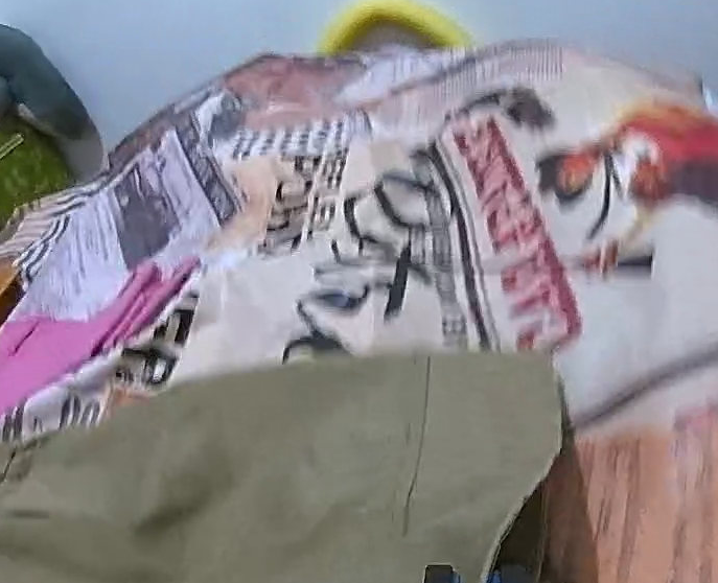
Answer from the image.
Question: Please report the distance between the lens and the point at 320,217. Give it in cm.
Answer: Maybe 53.8 cm.

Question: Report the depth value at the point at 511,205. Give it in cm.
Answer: Roughly 42.7 cm from the viewpoint.

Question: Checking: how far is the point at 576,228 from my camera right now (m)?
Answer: The camera is 0.375 m from the point at 576,228.

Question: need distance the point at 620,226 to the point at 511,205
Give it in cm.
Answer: Somewhere around 9.1 cm.

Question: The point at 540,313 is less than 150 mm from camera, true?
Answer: No.

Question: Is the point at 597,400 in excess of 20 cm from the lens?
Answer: Yes.

